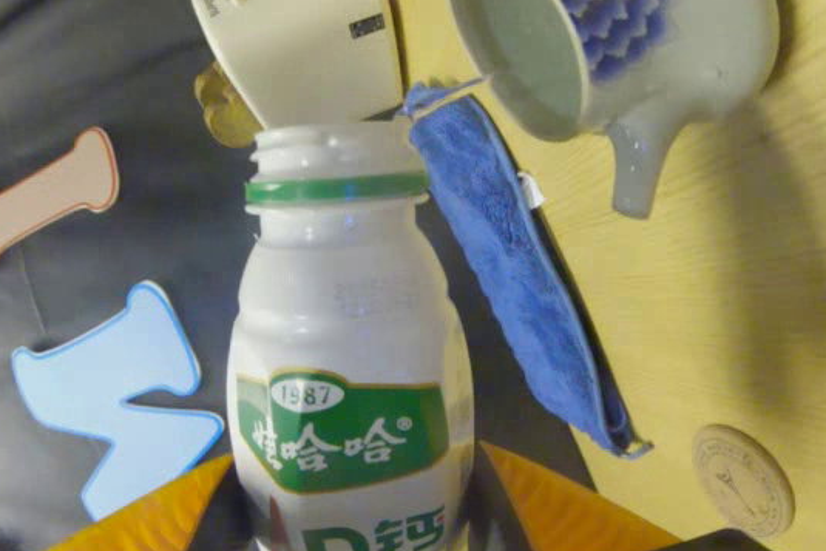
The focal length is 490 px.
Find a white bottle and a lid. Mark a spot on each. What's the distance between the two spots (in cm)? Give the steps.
White bottle: pixel (349, 352), depth ≈ 9.4 cm
Lid: pixel (335, 162), depth ≈ 9.7 cm
Gap across the image ≈ 4.3 cm
Depth gap = 9.7 - 9.4 = 0.3 cm
Distance = √(gap across the image² + depth gap²) = √(4.3² + 0.3²) = 4.3 cm
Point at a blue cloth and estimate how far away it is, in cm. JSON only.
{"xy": [473, 175], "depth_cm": 38.1}
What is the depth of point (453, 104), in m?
0.376
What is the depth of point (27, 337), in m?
0.587
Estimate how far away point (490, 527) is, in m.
0.092
